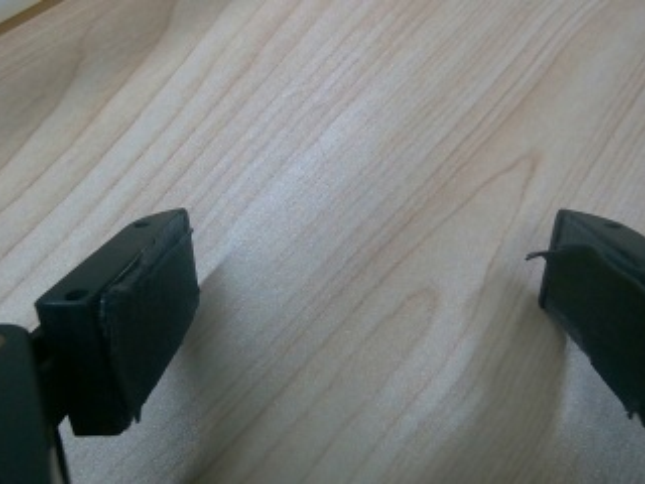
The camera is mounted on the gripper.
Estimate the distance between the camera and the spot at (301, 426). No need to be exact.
around 0.09 m

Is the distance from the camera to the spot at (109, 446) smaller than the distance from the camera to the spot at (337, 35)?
yep

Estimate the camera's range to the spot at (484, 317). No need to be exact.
around 0.10 m

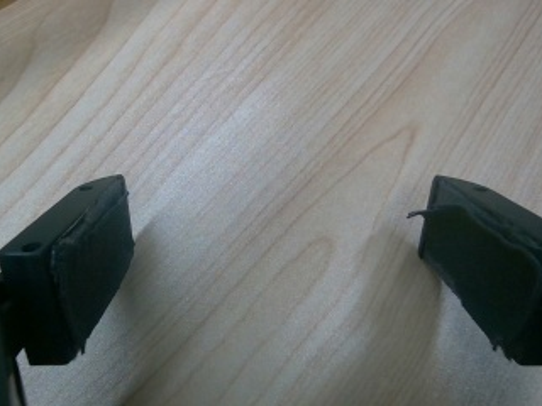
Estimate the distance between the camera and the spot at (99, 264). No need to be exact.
around 0.07 m

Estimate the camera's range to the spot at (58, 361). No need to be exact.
around 0.06 m

